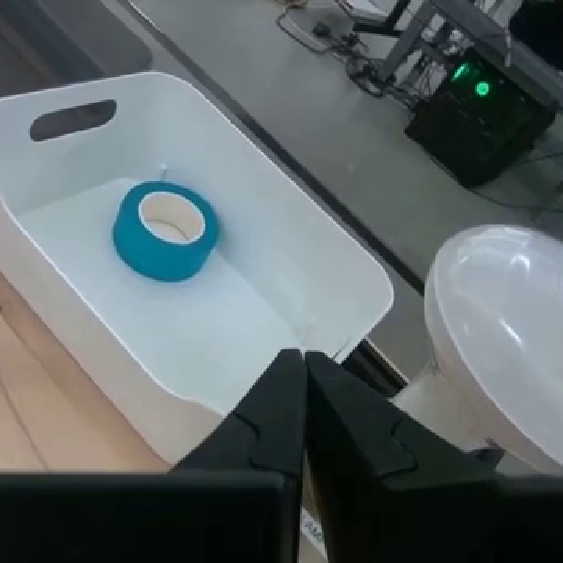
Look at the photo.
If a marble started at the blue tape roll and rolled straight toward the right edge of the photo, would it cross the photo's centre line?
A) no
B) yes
B) yes

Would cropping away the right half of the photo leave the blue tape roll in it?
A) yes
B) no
A) yes

